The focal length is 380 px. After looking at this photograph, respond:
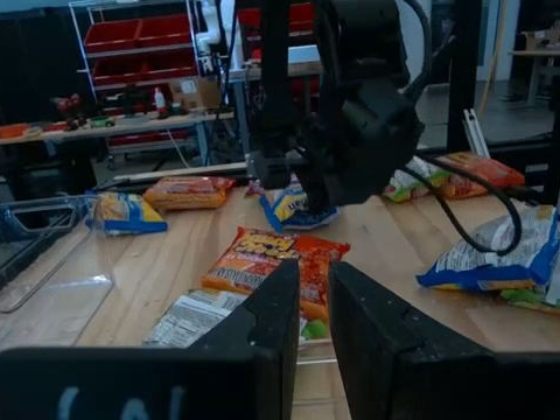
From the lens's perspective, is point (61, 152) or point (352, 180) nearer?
point (352, 180)

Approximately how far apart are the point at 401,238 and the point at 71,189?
125.83 inches

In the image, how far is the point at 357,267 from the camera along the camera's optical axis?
1.472 ft

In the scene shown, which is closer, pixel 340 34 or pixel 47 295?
pixel 340 34

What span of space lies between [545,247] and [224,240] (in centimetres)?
38.3

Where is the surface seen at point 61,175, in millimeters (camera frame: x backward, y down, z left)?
(-3031, -276, 1752)

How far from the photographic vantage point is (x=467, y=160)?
0.656m

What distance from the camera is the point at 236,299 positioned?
0.357 m

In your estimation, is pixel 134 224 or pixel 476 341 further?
pixel 134 224

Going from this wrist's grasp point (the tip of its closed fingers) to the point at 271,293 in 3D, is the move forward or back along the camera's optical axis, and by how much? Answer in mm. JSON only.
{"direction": "back", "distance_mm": 29}

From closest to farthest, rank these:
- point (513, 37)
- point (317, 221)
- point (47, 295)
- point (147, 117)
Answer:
point (47, 295), point (317, 221), point (147, 117), point (513, 37)

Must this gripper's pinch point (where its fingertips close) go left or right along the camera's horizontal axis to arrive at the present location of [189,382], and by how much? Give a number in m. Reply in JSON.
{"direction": "left", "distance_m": 0.020}

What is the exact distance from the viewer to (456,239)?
0.484m

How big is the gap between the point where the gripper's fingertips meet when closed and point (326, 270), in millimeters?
290

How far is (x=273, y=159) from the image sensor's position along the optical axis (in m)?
0.448

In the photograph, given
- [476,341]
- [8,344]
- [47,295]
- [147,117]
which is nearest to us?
[476,341]

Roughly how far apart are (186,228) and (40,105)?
4104mm

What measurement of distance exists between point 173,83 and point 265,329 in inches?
129.49

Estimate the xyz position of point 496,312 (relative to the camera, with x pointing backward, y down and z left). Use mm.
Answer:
(-351, 96, -205)

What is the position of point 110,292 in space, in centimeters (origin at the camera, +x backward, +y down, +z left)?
(-44.7, 9.7, 20.1)

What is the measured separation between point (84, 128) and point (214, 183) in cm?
287.6

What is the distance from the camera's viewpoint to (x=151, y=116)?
324.2 centimetres

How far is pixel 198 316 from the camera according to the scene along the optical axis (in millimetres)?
335

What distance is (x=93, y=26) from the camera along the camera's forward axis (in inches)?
151.38

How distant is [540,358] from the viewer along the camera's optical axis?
0.035 metres

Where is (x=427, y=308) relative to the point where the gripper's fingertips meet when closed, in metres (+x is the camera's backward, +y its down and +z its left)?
(-0.257, 0.077, -0.133)

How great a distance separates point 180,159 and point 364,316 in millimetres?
3715
